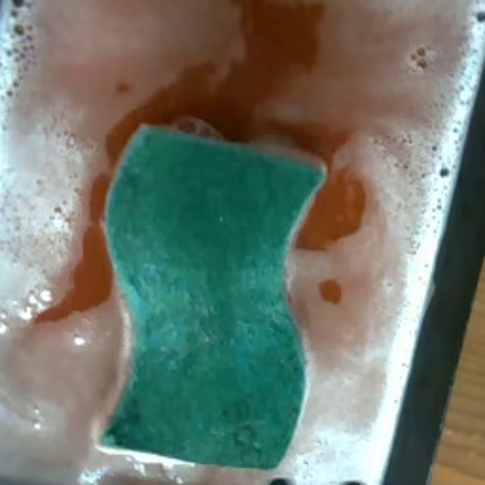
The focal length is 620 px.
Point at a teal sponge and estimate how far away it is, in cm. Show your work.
Pixel: (211, 197)
Opposite edges: (190, 460), (221, 142)
Apparent size = sqrt((221 - 190)**2 + (460 - 142)**2) = 320 px
Physical size ~ 11.3 cm
Depth = focal length * physical size / apparent size = 620 * 11.3 / 320 = 21.9 cm
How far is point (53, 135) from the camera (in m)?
0.215
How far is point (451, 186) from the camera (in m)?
0.248
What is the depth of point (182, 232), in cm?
21.1
